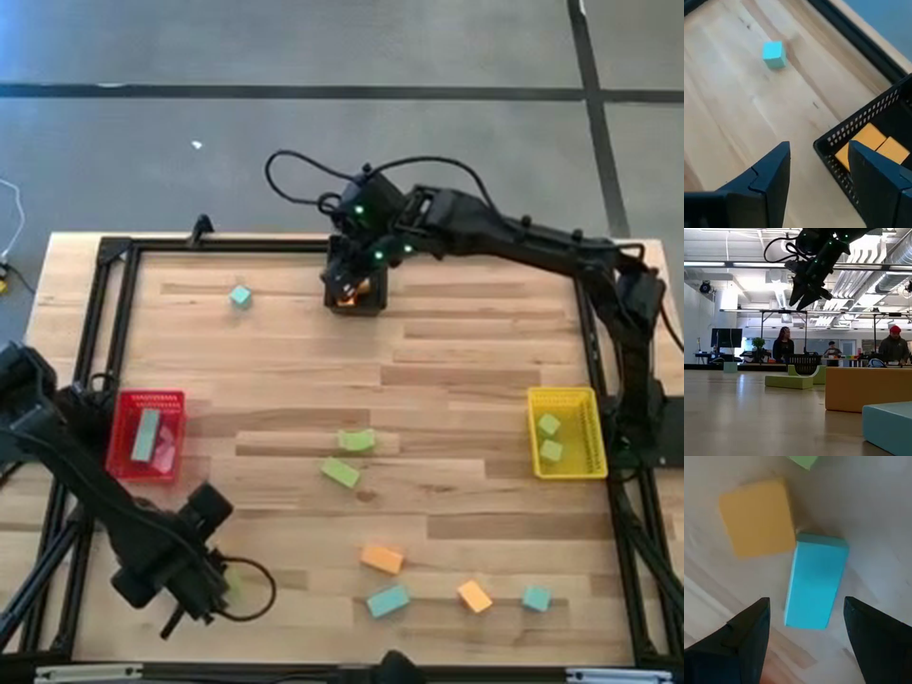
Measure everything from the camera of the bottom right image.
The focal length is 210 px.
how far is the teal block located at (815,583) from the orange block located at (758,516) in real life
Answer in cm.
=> 5
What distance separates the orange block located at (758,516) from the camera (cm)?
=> 9
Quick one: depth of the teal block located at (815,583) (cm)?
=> 12
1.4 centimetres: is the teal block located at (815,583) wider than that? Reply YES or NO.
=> YES
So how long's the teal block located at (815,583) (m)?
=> 0.06
